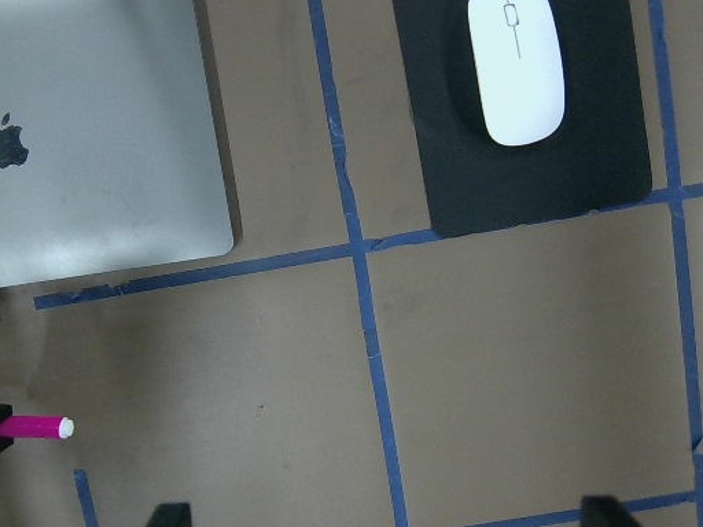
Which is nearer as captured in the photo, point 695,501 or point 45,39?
point 45,39

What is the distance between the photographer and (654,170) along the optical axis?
0.473 meters

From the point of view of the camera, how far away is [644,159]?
471mm

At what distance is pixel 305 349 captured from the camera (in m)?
0.482

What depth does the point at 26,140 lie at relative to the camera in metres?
0.451

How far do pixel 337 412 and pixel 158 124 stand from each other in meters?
0.251

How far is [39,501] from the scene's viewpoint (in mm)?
490

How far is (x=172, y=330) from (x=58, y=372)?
0.309ft

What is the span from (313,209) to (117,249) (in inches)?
5.77

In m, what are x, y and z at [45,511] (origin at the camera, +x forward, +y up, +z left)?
(0.491, -0.196, 0.242)

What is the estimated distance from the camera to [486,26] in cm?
43.8

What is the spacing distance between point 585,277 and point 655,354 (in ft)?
0.271

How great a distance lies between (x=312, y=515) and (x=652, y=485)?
27.0 centimetres

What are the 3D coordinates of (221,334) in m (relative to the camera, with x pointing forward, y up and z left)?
(0.479, -0.054, 0.098)

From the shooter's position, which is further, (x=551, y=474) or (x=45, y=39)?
(x=551, y=474)

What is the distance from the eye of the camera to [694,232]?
1.575ft

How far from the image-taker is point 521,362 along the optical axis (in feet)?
1.603

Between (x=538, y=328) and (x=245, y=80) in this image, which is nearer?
(x=245, y=80)

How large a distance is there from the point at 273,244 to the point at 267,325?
6.2 cm

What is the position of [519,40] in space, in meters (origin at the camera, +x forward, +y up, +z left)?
(0.440, 0.151, -0.113)

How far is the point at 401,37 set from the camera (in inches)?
17.95
